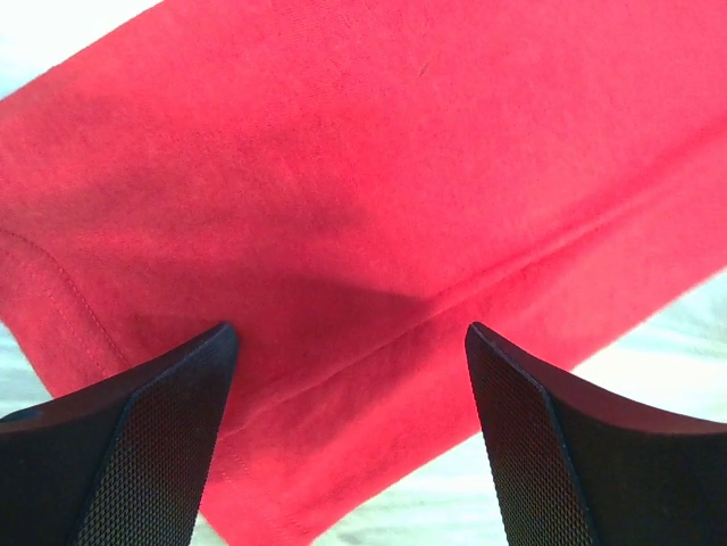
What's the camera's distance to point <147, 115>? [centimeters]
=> Approximately 12.6cm.
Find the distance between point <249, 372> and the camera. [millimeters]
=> Point <249, 372> sits about 155mm away.
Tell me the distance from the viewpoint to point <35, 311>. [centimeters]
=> Depth: 13.3cm.
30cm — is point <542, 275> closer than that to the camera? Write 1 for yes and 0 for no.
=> 1
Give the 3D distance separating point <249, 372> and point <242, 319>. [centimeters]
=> It's about 2.0cm.
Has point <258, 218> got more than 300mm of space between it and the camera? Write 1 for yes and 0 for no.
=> 0
